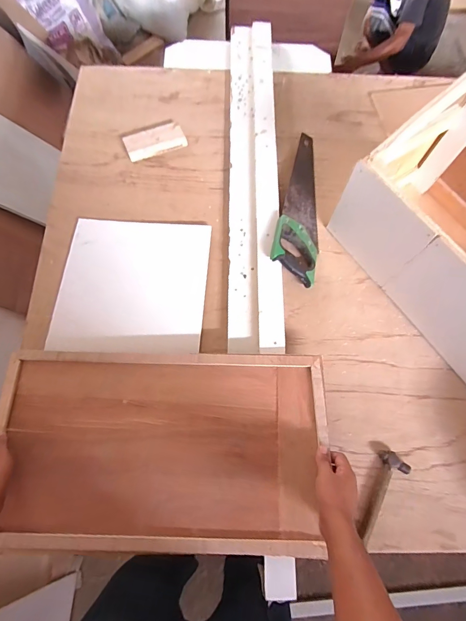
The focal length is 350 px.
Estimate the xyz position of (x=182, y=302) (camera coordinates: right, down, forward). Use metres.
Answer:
(-0.113, -0.017, 0.767)

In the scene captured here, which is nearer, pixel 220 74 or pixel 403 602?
pixel 220 74

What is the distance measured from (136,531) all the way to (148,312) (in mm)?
409

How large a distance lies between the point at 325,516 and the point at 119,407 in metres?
0.400

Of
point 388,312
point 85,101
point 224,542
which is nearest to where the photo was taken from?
point 224,542

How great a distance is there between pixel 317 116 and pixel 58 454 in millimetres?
1003

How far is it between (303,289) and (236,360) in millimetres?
235

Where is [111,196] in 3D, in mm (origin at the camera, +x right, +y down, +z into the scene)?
(-297, -277, 842)

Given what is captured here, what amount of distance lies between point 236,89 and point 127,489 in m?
0.989

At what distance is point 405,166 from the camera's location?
2.554 ft

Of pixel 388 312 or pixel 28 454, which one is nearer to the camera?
pixel 28 454

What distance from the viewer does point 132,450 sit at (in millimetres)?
619

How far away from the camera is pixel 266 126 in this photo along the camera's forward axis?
880 mm

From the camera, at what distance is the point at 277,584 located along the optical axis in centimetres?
57.3

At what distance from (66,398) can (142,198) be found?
49.5 centimetres

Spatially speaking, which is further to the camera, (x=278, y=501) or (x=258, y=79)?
(x=258, y=79)

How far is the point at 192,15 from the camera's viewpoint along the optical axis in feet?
6.222

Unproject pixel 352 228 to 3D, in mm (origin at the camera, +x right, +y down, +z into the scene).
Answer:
(263, -179, 757)

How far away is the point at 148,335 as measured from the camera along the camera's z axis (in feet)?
2.458

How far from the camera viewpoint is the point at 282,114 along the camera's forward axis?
91.9 cm

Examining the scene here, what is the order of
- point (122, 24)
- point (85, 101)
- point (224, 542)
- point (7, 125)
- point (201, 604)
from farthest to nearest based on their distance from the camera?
1. point (122, 24)
2. point (7, 125)
3. point (201, 604)
4. point (85, 101)
5. point (224, 542)

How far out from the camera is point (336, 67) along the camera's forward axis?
4.759ft

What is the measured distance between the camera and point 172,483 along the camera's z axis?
608 millimetres
